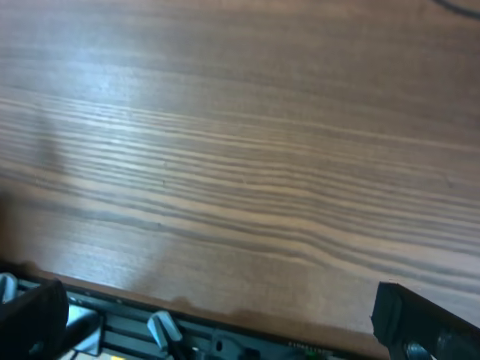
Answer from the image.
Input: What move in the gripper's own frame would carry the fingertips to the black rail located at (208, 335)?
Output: Left 20mm / down 224mm / forward 173mm.
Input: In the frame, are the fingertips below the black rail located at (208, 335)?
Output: No.
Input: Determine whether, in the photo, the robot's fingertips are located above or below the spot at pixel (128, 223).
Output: Below.
